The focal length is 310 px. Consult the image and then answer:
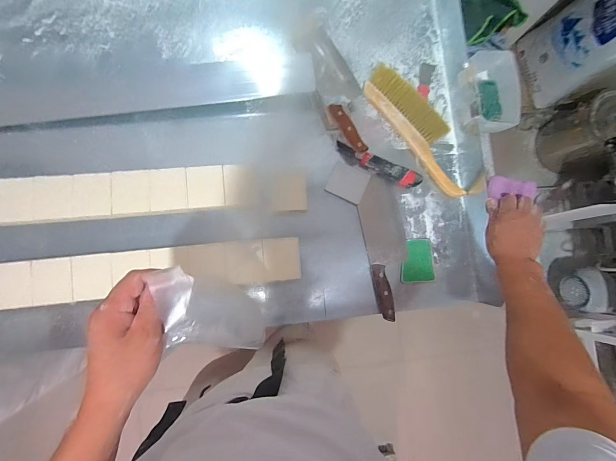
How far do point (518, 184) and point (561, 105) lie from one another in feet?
4.83

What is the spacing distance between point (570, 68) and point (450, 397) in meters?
1.64

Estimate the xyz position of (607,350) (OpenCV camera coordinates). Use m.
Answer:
(1.531, 0.616, 1.550)

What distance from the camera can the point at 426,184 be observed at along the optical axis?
719 millimetres

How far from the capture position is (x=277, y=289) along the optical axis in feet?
2.19

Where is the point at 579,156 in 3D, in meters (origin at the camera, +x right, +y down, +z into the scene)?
(1.393, -0.380, 1.565)

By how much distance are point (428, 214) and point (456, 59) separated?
1.274ft

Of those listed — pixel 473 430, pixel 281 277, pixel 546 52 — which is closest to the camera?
pixel 281 277

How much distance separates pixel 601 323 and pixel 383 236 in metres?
1.21

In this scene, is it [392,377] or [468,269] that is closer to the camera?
[468,269]

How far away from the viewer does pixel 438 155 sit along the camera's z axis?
72.6 centimetres

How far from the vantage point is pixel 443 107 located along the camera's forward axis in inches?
29.49

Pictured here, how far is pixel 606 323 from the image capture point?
3.994ft

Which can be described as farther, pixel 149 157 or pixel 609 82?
pixel 609 82

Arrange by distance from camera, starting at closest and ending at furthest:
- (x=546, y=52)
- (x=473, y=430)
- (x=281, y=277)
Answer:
(x=281, y=277), (x=473, y=430), (x=546, y=52)

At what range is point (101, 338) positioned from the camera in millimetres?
294

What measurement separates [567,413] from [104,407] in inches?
17.85

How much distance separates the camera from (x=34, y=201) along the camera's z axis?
636 millimetres

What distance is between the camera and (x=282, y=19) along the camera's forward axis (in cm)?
74.1

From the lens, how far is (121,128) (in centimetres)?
68.1

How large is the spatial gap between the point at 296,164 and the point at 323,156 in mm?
67

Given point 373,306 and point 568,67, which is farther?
point 568,67

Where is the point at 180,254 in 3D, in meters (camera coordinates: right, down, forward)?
(-0.265, 0.051, 0.642)
